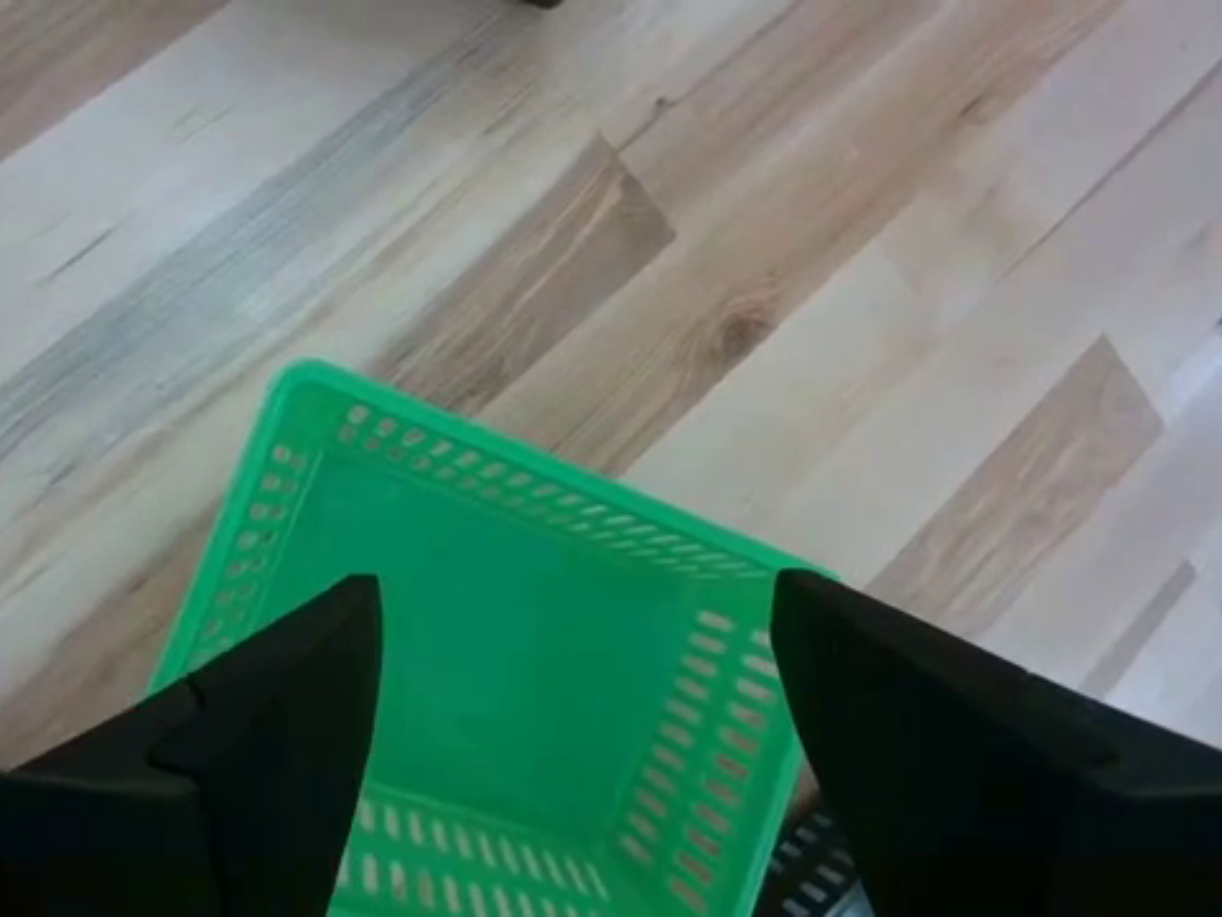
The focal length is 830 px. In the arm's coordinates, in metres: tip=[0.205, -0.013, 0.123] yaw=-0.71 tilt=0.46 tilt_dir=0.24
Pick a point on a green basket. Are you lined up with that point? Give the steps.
Green basket: at (586, 752)
Going straight down, the gripper lands at: (407, 543)
Gap right in the picture ≈ 0.055 m
Gap up in the picture ≈ -0.066 m
Picture right, in the arm's axes = (cos(yaw), sin(yaw)) = (cos(-0.71), sin(-0.71)) = (0.758, -0.652)
Picture up, in the arm's axes = (-sin(yaw), cos(yaw)) = (0.652, 0.758)
Move = gap right × picture right + gap up × picture up = 0.055 × (0.758, -0.652) + (-0.066) × (0.652, 0.758) = (-0.001, -0.086) m
New position = tip + move = (0.205, -0.013) + (-0.001, -0.086) = (0.204, -0.099) m
Length of the move = √((-0.001)² + (-0.086)²) = 0.086 m
Lined up (within 0.02 m)? 0.086 ≥ 0.02, so no
